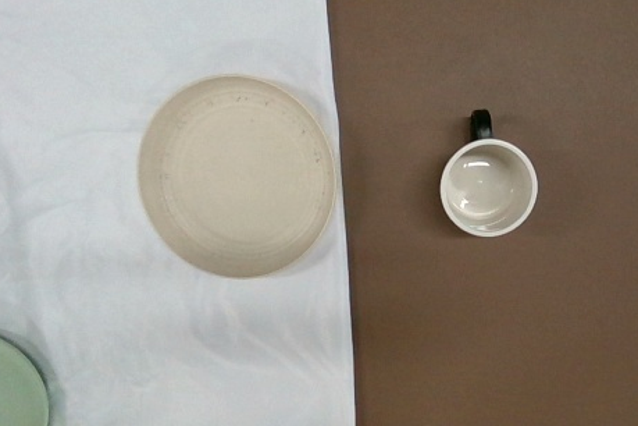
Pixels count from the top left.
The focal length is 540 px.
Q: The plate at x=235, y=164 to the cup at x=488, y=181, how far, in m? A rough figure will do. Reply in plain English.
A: roughly 0.28m
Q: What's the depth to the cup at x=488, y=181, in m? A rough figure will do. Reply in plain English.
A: The cup at x=488, y=181 sits about 0.58m away.
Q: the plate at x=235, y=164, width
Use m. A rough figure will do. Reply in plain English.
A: The plate at x=235, y=164: about 0.22m.
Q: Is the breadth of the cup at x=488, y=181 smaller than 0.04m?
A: no
